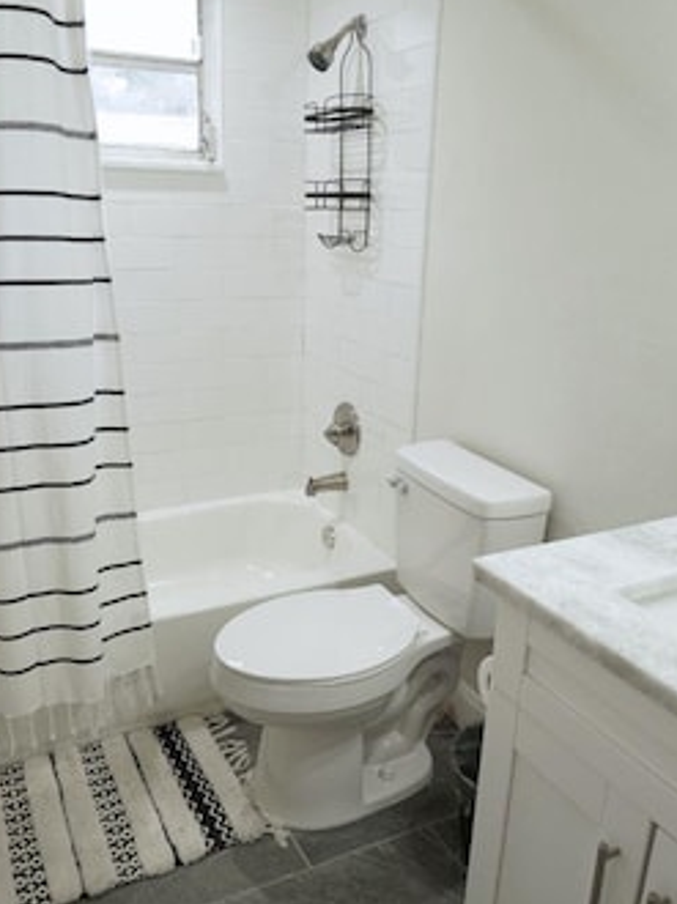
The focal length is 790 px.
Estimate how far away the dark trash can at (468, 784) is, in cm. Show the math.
Edges: (478, 722), (462, 863)
Actual span ≈ 33.5 cm
Apparent span = √((478 - 462)² + (863 - 722)²) = 142 px
Distance from the camera = focal length × actual span / apparent span = 790 × 33.5 / 142 = 186.4 cm
